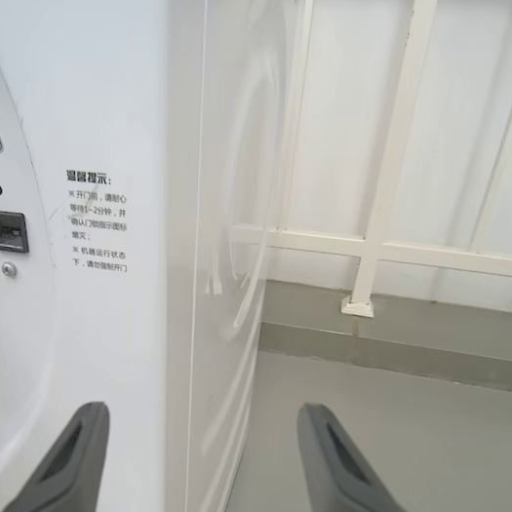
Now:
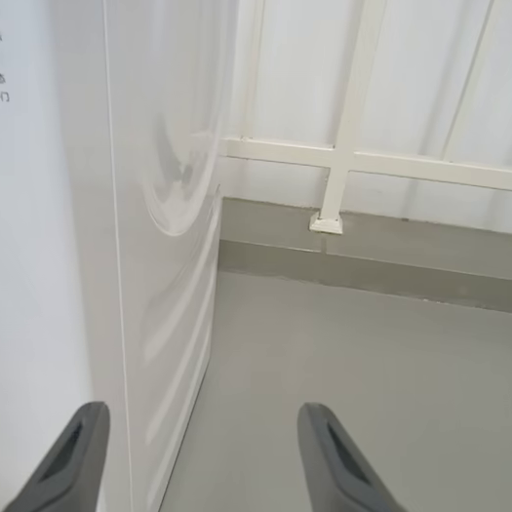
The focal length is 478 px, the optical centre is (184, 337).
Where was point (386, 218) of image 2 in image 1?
[415, 302]
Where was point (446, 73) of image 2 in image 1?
[468, 172]
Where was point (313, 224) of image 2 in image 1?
[345, 308]
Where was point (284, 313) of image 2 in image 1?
[317, 394]
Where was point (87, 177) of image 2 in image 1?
[176, 319]
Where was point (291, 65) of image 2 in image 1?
[322, 165]
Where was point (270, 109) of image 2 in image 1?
[303, 203]
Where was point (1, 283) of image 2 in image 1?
[97, 399]
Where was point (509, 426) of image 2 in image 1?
out of view
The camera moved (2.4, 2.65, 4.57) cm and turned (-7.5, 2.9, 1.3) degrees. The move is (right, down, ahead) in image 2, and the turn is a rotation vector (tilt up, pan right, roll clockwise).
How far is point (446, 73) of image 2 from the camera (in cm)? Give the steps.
In image 1: (468, 172)
Lens distortion: too large to triangulate
Depth ~ 85.4 cm
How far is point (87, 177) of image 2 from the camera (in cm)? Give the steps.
In image 1: (176, 319)
Lens distortion: small
Corrected for the turn = (176, 319) rotated by (7.5, -2.9, -1.3) degrees = (150, 256)
Parallax in y = 256 - 177 = 79 px
Pixels from centre = 256 - 337 = -81 px
Depth = (focal length * move down - pixels from centre * move ahead) / parallax = (478 * 2.65 - (-81) * 4.57) / 79 = (1266.7 - (-370.17)) / 79 = 1636.87 / 79 = 20.7 cm
